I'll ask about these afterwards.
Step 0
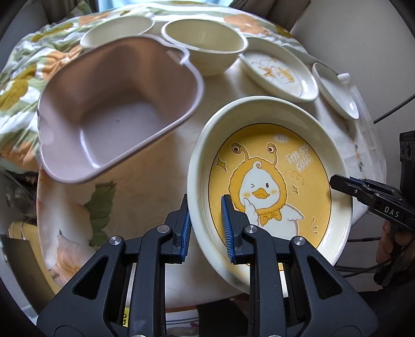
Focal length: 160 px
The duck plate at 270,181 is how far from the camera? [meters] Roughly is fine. 0.15 m
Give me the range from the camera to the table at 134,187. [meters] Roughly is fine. 0.16 m
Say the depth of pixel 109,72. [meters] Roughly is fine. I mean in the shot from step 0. 0.16 m
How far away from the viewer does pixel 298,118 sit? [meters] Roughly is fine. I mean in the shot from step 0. 0.16 m
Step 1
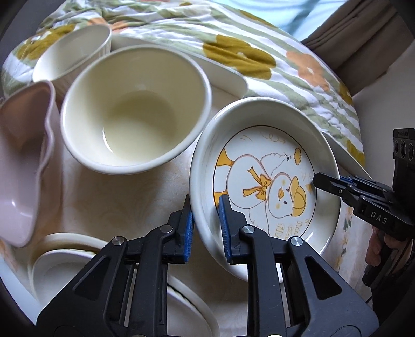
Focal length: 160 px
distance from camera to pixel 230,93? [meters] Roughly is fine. 0.20 m
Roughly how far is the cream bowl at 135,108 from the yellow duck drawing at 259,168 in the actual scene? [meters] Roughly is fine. 0.14 m
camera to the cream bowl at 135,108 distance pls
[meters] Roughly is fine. 0.15 m
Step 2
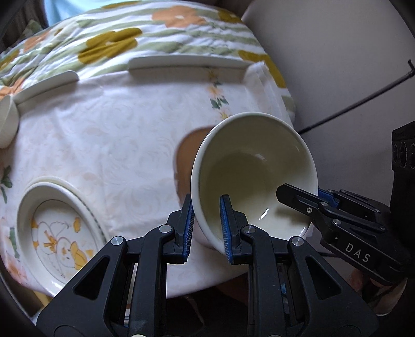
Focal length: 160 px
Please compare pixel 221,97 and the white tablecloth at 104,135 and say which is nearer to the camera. the white tablecloth at 104,135
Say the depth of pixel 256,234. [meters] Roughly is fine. 0.07 m
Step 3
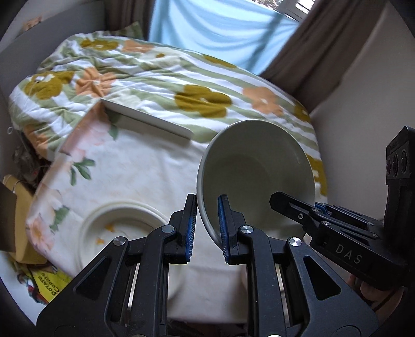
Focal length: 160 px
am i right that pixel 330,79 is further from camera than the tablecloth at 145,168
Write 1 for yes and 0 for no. 1
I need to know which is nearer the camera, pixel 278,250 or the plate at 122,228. pixel 278,250
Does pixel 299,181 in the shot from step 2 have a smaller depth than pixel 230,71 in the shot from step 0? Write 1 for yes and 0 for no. 1
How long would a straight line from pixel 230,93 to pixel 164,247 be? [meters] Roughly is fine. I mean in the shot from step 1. 0.20 m
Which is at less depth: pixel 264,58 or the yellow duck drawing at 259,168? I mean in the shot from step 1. the yellow duck drawing at 259,168
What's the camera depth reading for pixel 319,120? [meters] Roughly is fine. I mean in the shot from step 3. 1.16 m
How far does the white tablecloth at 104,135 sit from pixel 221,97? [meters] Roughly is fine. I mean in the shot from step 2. 0.25 m
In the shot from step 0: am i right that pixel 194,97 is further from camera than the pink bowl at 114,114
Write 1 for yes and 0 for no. 0
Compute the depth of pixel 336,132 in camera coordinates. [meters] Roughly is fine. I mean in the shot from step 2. 0.59 m
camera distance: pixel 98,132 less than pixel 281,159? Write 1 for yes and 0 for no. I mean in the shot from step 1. 1
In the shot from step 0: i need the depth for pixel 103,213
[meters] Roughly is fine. 0.14 m
